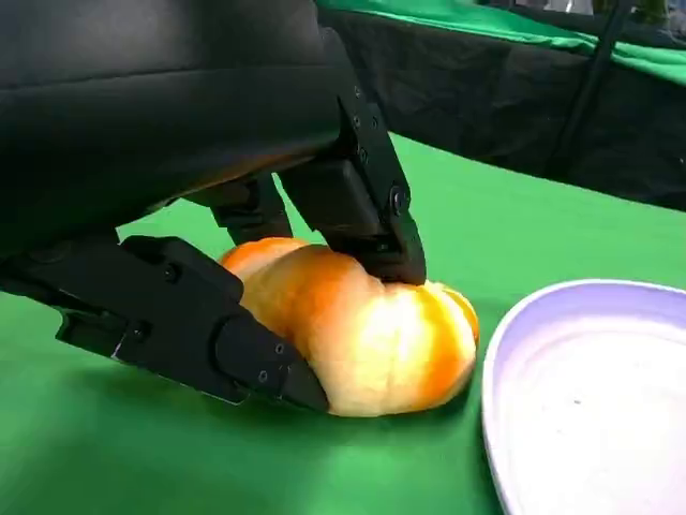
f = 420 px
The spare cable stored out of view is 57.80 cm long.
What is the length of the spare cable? The spare cable is 57.80 cm long.
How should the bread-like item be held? Gently, without squeezing it hard
What's the camera-distance offset of the spot at pixel (x=638, y=238) beyond the bread at (x=366, y=334)? Answer in metres. Just the number. 0.188
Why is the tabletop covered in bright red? The tabletop surface is actually green, not red.
Need depth of the spot at pixel (x=254, y=290) from the camera. Answer in metres. Just the number. 0.134
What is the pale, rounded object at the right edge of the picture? A plate or shallow bowl
